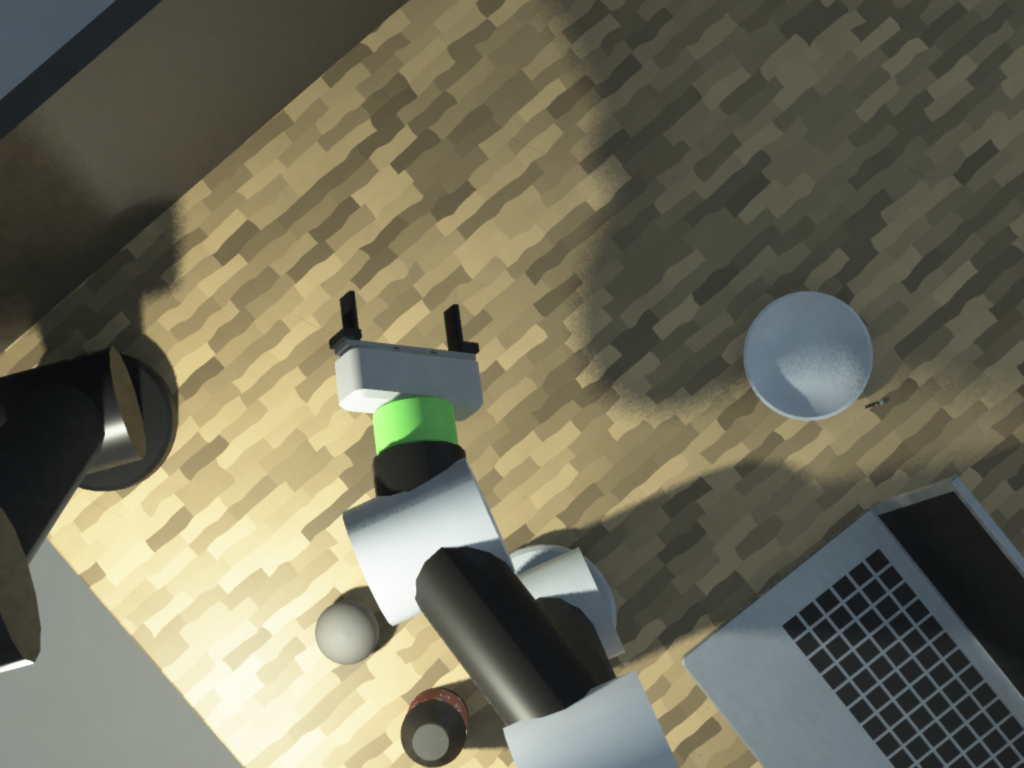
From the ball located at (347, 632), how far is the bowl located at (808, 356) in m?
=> 0.48
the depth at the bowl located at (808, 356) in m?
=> 1.94
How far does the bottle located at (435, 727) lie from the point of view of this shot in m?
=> 1.78
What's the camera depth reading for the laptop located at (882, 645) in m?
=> 1.93
